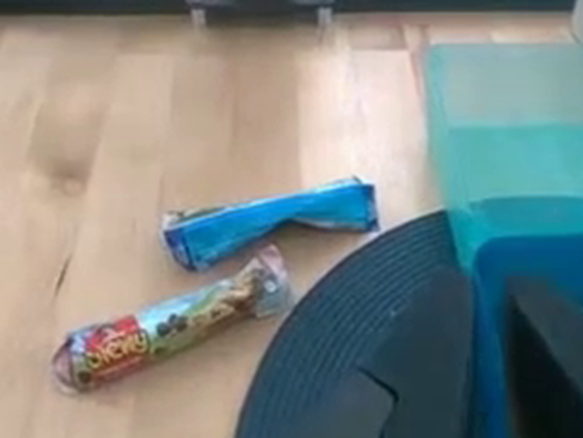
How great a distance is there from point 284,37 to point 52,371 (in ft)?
1.175

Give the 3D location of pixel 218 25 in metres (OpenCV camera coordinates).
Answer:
(-0.062, -0.173, 0.704)

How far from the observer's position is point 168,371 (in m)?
0.452

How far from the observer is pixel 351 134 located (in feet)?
1.947

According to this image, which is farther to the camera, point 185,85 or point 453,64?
point 185,85

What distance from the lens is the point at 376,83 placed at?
2.102 feet

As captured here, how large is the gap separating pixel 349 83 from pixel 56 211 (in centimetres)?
24.8

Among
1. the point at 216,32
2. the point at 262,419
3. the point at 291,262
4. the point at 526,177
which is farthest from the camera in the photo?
the point at 216,32

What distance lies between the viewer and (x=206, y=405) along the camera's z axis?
437 mm

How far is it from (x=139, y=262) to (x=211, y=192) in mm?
74

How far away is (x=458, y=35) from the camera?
2.257 ft

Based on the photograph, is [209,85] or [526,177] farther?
[209,85]

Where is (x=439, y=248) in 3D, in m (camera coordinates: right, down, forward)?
(0.098, 0.019, 0.505)

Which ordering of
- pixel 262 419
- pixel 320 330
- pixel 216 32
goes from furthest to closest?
pixel 216 32, pixel 320 330, pixel 262 419

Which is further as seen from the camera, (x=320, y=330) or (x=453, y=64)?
(x=453, y=64)

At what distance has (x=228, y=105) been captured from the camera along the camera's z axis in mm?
622

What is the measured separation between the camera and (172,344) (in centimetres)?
44.7

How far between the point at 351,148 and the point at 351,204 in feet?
0.279

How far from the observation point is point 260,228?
49.8 centimetres

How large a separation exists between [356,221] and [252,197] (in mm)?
80

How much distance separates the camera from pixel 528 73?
580 millimetres

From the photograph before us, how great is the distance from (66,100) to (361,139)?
230mm

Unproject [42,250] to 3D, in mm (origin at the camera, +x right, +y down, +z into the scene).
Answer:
(-153, 19, 519)
